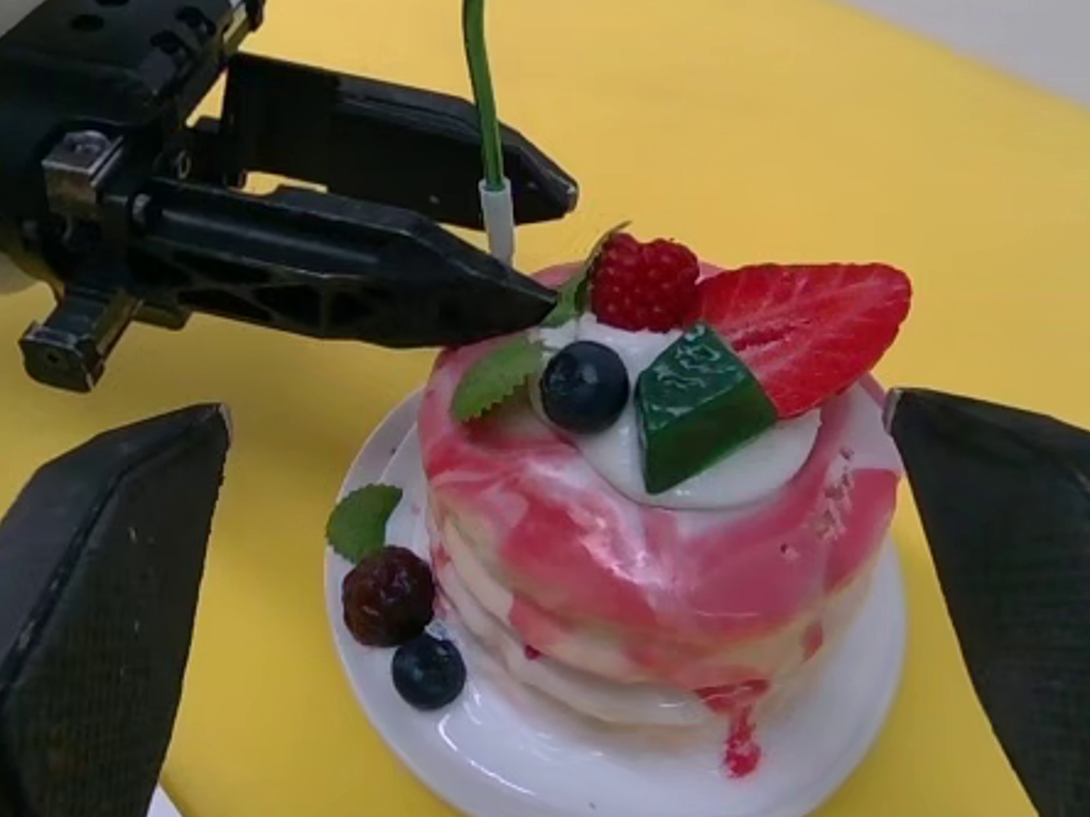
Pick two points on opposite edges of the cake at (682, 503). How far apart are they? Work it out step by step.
True size: about 8.1 cm
Endpoints: (424, 472), (887, 529)
Size in the image = sqrt((887 - 424)^2 + (529 - 472)^2) = 466 px
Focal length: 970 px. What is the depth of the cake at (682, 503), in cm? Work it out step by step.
Depth = focal length * true size / size in the image = 970 * 8.1 / 466 = 16.9 cm
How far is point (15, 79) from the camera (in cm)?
16.5
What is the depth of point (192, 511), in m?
0.09
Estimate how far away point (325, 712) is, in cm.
20.7
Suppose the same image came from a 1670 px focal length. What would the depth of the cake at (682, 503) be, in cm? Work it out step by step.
Depth = focal length * true size / size in the image = 1670 * 8.1 / 466 = 29.0 cm
